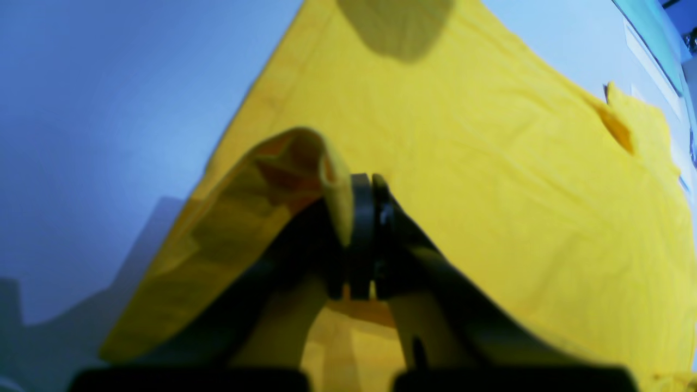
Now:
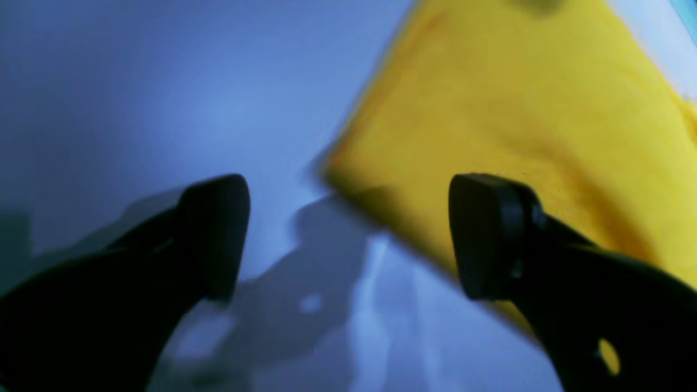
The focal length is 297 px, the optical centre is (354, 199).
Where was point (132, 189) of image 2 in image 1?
out of view
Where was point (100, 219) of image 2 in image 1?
out of view
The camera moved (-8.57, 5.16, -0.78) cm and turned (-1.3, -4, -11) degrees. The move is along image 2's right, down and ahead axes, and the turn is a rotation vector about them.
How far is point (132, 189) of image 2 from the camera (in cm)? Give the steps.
Match in image 1: out of view, so can't triangulate
Estimated depth ≈ 12.7 cm
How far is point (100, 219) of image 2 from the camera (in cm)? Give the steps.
Match in image 1: out of view, so can't triangulate
Estimated depth ≈ 12.1 cm
